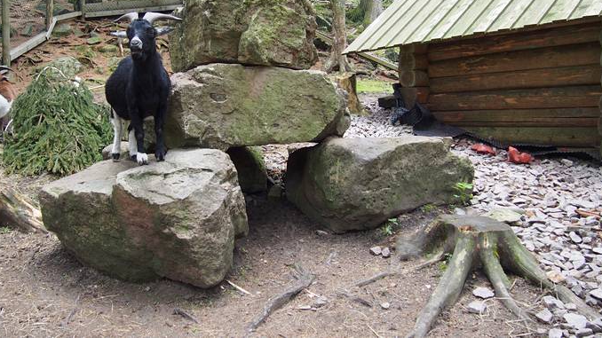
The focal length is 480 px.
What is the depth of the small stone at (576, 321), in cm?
326.1
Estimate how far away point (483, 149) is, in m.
6.926
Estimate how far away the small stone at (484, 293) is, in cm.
365.0
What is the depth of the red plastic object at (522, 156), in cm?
634.2
